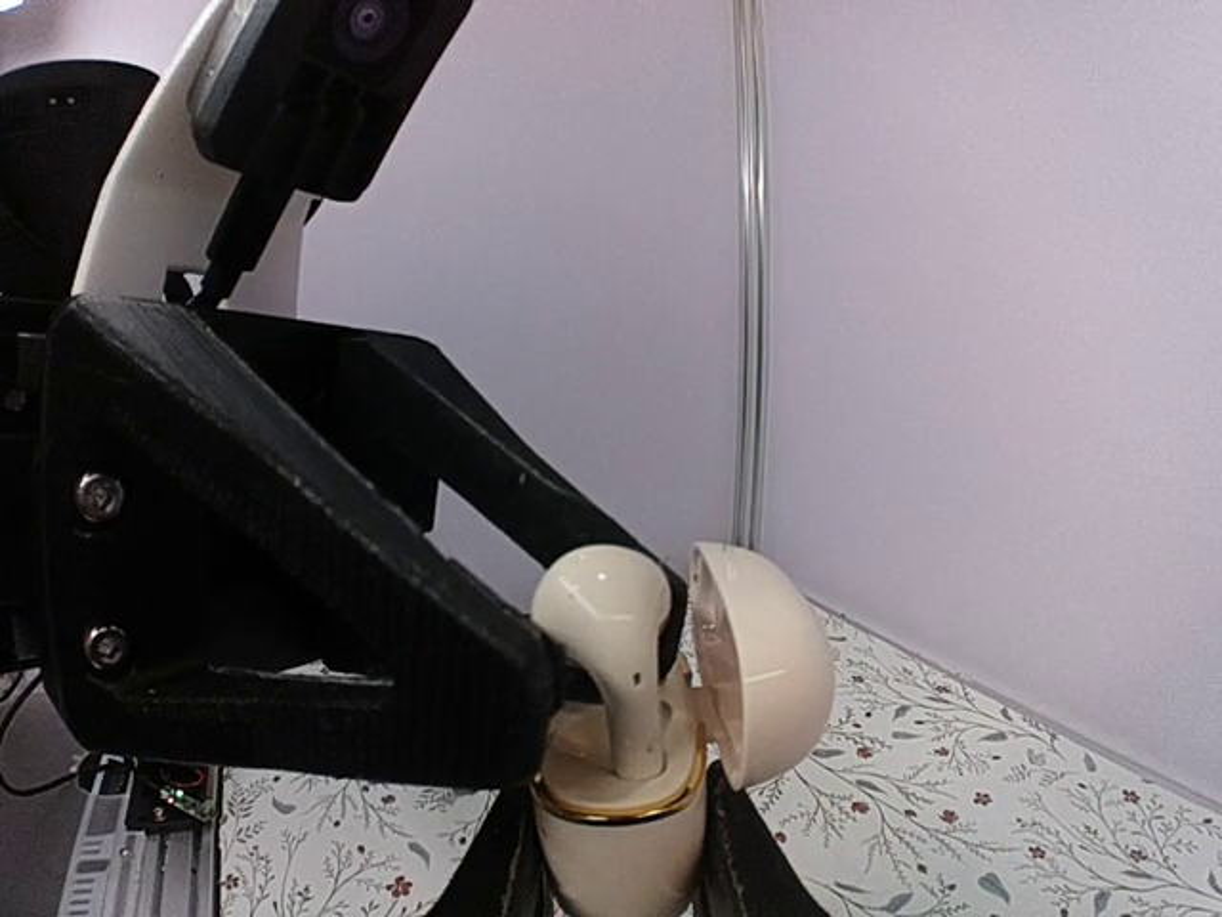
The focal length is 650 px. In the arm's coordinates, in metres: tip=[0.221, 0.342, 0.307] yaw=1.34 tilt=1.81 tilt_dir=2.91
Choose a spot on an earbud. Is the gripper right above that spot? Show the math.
Earbud: pixel (600, 602)
Where the gripper would land: (621, 788)
Gap right in the image: about -0.002 m
Gap up in the image: about -0.017 m (measured in the arm's xy plane; from this camera angle, the point appears above the landing spot)
Image right, in the arm's axes = (cos(yaw), sin(yaw)) = (cos(1.34), sin(1.34)) = (0.229, 0.973)
Image up, in the arm's axes = (-sin(yaw), cos(yaw)) = (-0.973, 0.229)
Move = gap right * image right + gap up * image up = -0.002 * (0.229, 0.973) + (-0.017) * (-0.973, 0.229) = (0.016, -0.006) m
Goal = tip + move = (0.221, 0.342) + (0.016, -0.006) = (0.237, 0.336) m
Length of the move = sqrt(0.016^2 + (-0.006)^2) = 0.017 m
Lined up (within 0.02 m)? 0.017 < 0.02, so yes
